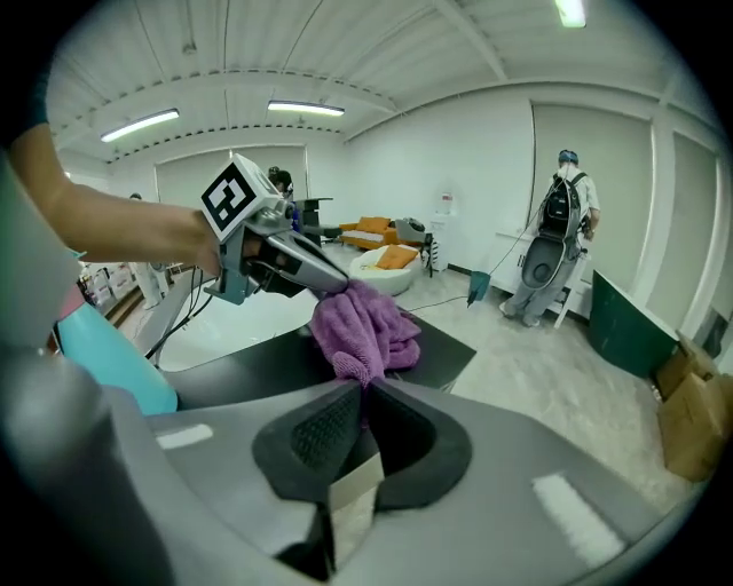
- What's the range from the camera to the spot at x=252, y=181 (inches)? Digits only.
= 5.1
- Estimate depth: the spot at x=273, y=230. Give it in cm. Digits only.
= 17.3
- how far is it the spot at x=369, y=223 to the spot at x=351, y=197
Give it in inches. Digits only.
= 42.8
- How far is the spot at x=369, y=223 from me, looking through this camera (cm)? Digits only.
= 392.0
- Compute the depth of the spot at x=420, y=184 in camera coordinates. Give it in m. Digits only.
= 2.697
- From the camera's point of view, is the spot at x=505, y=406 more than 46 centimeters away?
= Yes.
